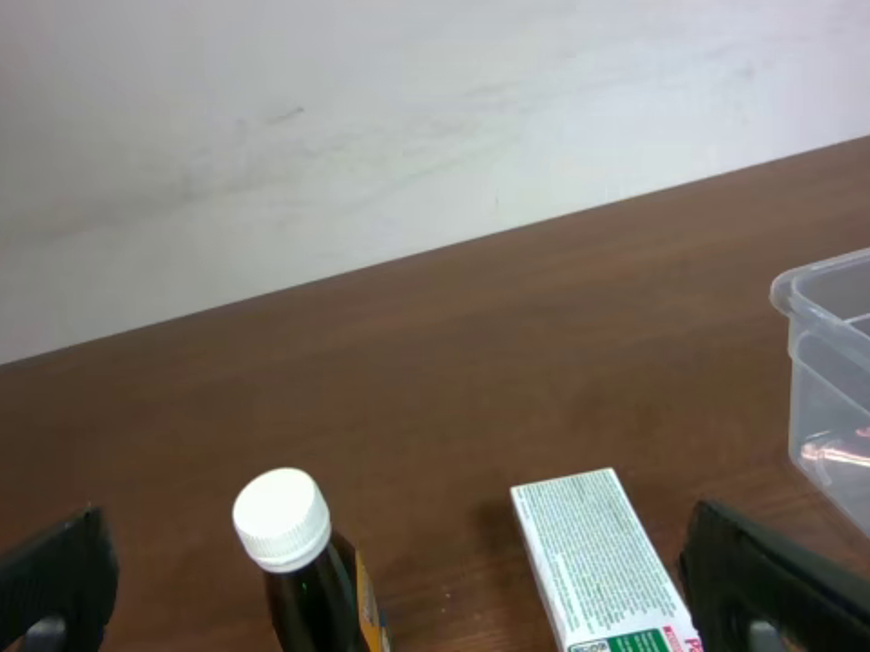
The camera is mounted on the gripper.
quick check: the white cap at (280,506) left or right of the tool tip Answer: left
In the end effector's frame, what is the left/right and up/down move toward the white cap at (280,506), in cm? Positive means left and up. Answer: (3.6, -5.2)
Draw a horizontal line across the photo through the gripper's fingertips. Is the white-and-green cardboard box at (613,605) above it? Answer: no
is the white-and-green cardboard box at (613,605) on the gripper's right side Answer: yes
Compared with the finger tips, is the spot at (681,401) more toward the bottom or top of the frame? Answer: top
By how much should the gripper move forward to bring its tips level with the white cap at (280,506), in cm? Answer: 6.2
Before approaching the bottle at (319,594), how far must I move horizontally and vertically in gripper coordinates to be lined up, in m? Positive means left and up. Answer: (0.026, -0.084)
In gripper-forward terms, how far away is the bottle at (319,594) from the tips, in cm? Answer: 5.8
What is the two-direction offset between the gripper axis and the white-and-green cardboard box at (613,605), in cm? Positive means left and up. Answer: (-8.2, -12.6)
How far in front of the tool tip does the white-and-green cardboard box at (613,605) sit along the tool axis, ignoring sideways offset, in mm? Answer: 87
